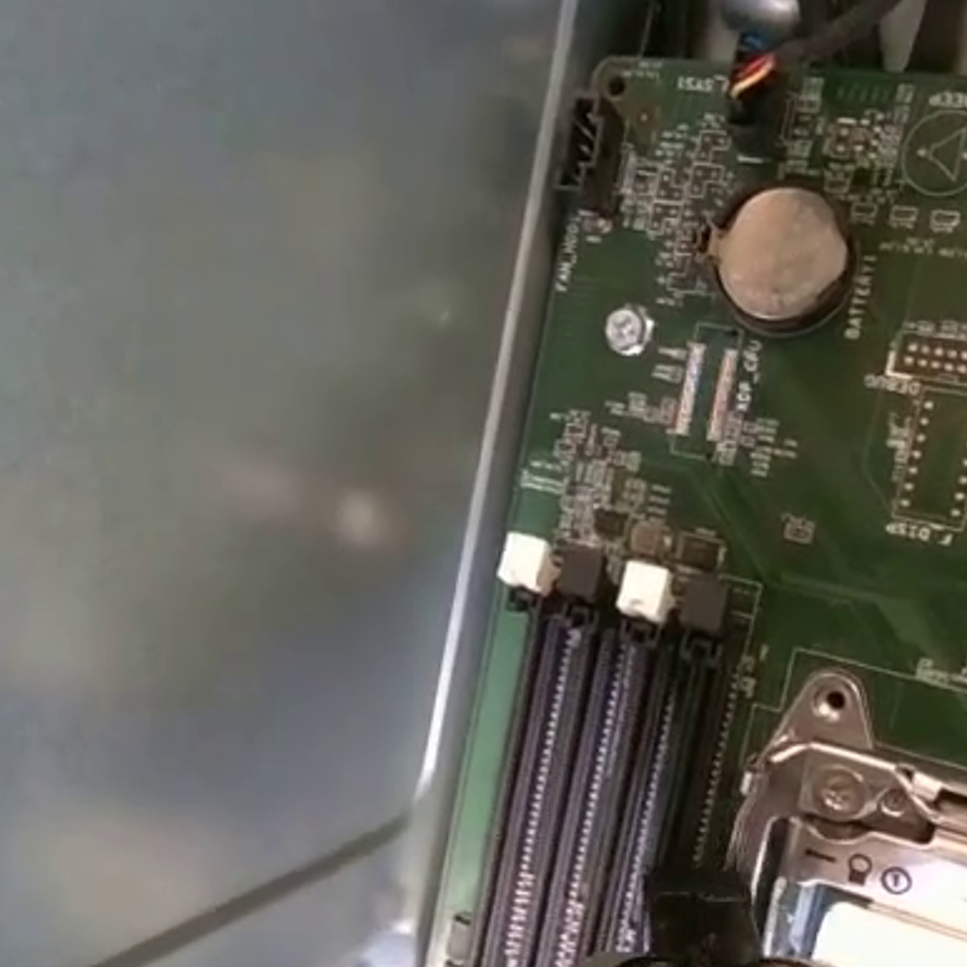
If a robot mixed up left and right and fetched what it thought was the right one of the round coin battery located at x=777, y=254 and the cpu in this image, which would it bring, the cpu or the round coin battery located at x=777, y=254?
The round coin battery.
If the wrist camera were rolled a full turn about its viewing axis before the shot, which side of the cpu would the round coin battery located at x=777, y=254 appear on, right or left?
Left.
